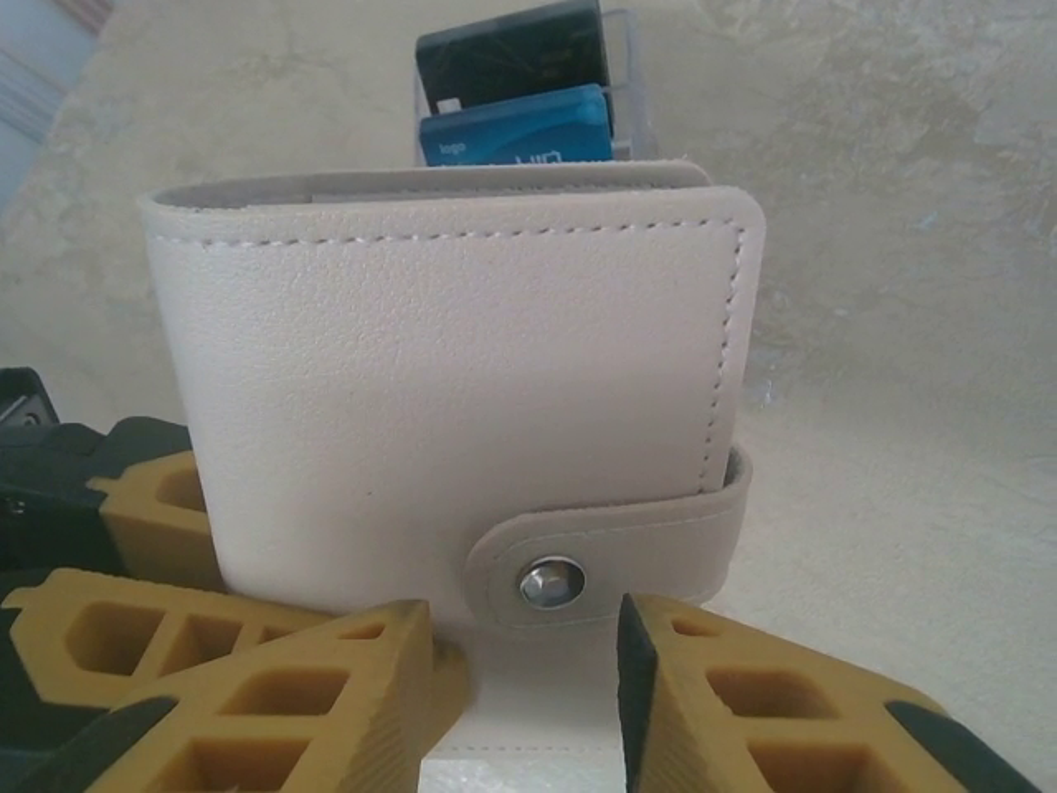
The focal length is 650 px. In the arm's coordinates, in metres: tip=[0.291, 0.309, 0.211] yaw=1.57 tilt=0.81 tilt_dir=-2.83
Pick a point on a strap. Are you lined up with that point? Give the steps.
Strap: at (611, 554)
Going straight down, the gripper lands at: (529, 627)
Error right in the picture ~ 0.013 m
Error up in the picture ~ 0.010 m
Picture right, in the arm's axes = (cos(yaw), sin(yaw)) = (cos(1.57), sin(1.57)) = (0.001, 1.000)
Picture up, in the arm's axes = (-sin(yaw), cos(yaw)) = (-1.000, 0.001)
Move = error right * picture right + error up * picture up = 0.013 * (0.001, 1.000) + 0.010 * (-1.000, 0.001) = (-0.010, 0.013) m
Target = tip + move = (0.291, 0.309) + (-0.010, 0.013) = (0.281, 0.322) m
Length of the move = sqrt((-0.010)**2 + 0.013**2) = 0.016 m
Lined up (within 0.02 m)? 0.016 < 0.02, so yes
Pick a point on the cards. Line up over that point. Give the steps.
Cards: at (516, 99)
Going straight down, the gripper lands at: (529, 627)
Error right in the picture ~ -0.049 m
Error up in the picture ~ 0.211 m
Picture right, in the arm's axes = (cos(yaw), sin(yaw)) = (cos(1.57), sin(1.57)) = (0.001, 1.000)
Picture up, in the arm's axes = (-sin(yaw), cos(yaw)) = (-1.000, 0.001)
Move = error right * picture right + error up * picture up = -0.049 * (0.001, 1.000) + 0.211 * (-1.000, 0.001) = (-0.211, -0.049) m
Target = tip + move = (0.291, 0.309) + (-0.211, -0.049) = (0.080, 0.260) m
Length of the move = sqrt((-0.211)**2 + (-0.049)**2) = 0.217 m
Lined up before moving (within 0.02 m)? 0.217 >= 0.02, so no
